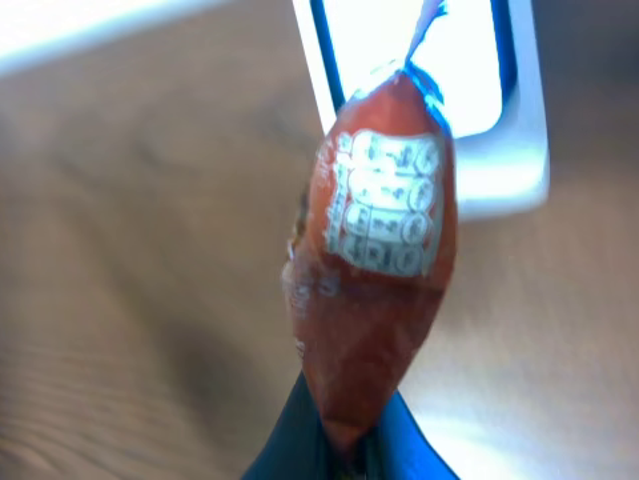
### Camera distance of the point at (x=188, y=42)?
about 28.5 centimeters

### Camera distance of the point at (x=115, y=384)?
about 31.3 centimeters

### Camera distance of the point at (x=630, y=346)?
about 19.3 centimeters

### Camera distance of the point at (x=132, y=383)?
about 30.7 centimeters

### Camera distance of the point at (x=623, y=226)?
about 19.4 centimeters

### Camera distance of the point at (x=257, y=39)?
about 26.5 centimeters

